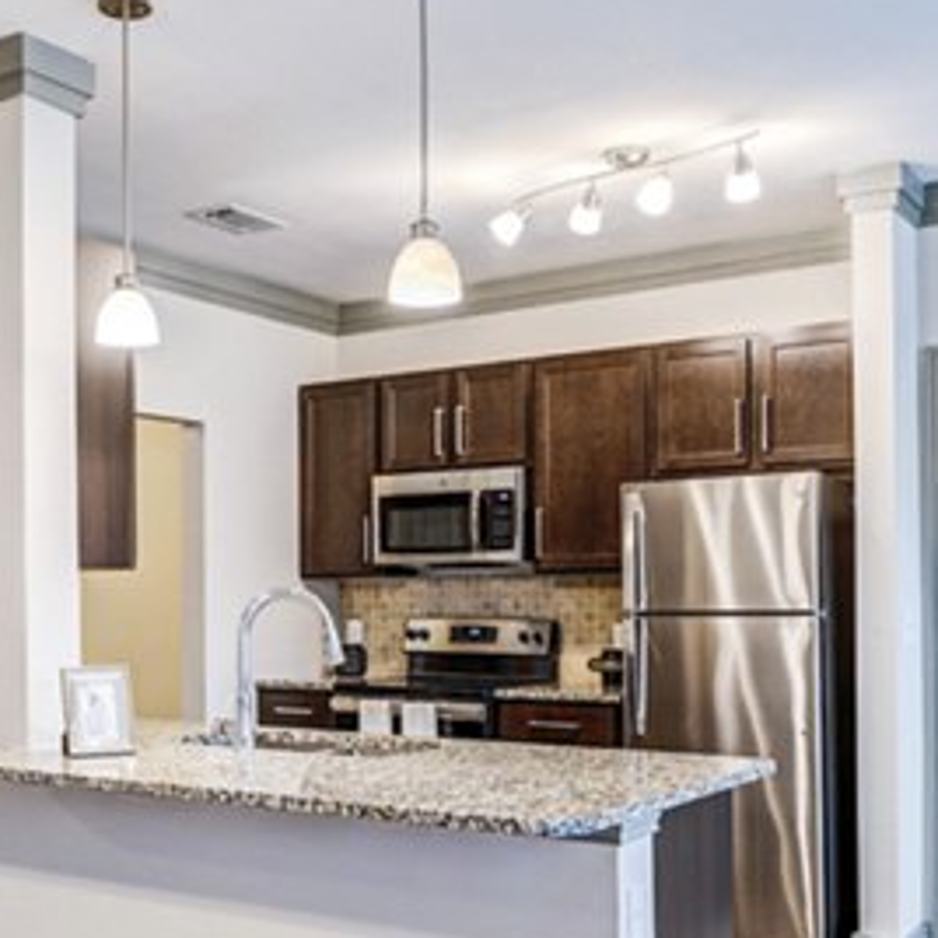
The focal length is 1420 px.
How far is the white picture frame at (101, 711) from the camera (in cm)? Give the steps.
Edges: (97, 665), (97, 757)
True span ≈ 20.5 cm
Span in the image = 757 - 665 = 92 px
Depth = focal length × true span / span in the image = 1420 × 20.5 / 92 = 316.4 cm
